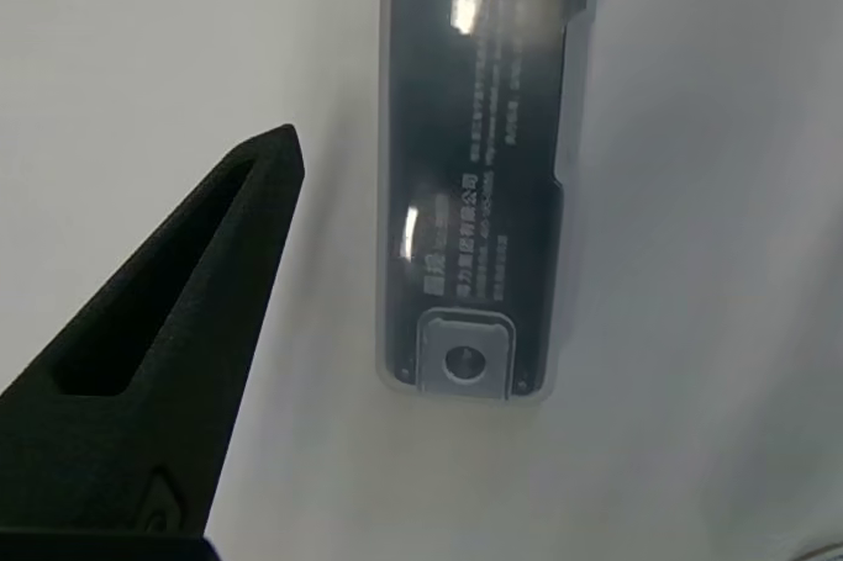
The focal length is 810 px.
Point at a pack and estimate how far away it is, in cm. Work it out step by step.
Pixel: (473, 114)
Opposite edges: (380, 69), (581, 72)
Span in pixels = √((581 − 380)² + (72 − 69)²) = 201 px
Physical span ≈ 3.5 cm
Distance from the camera = focal length × physical span / span in pixels = 810 × 3.5 / 201 = 14.1 cm
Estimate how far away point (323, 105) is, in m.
0.160
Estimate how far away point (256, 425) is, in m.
0.192
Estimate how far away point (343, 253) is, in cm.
17.1
